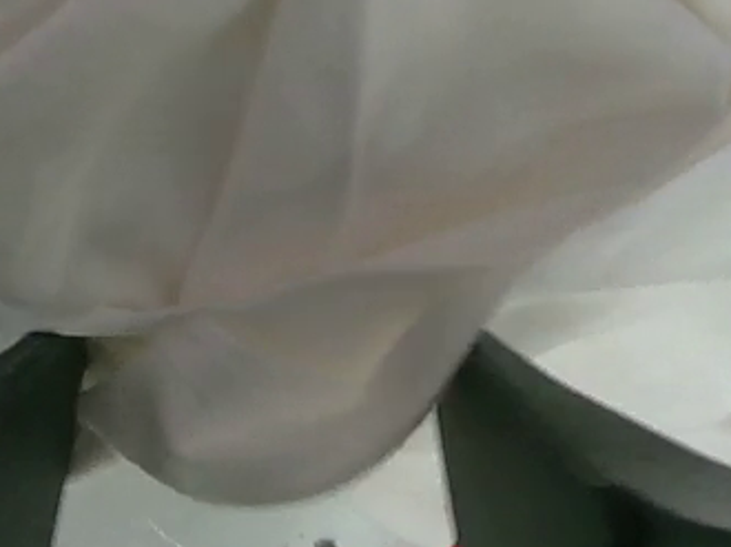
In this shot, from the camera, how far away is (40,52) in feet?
0.383

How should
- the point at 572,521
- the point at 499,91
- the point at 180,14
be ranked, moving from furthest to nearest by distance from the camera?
the point at 499,91 > the point at 180,14 > the point at 572,521

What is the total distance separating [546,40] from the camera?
147mm

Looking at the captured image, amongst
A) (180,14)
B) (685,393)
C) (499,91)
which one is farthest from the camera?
(685,393)

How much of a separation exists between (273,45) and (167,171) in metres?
0.025

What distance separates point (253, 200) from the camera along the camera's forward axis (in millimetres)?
137

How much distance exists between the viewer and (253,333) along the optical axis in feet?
0.444

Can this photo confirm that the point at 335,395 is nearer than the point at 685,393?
Yes

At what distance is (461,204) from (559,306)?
0.113 ft

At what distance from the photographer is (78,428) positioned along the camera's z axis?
15.5cm

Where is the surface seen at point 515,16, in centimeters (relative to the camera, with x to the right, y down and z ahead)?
(2.4, -4.2, 14.3)

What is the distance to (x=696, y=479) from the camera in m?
0.085

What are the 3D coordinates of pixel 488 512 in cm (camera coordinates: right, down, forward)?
(1.6, 3.3, 12.3)

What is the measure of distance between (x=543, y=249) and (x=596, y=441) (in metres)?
0.063

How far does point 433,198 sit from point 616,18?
43 millimetres

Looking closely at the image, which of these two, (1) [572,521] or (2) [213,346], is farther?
(2) [213,346]

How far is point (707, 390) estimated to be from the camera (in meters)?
0.205

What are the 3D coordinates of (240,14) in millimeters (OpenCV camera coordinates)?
(-18, -38, 125)

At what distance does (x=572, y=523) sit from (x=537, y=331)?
0.083 meters

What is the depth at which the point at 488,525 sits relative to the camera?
0.404 feet

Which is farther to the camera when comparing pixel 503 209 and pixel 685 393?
pixel 685 393

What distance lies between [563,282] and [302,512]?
0.077 m

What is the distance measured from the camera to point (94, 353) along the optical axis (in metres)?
0.141
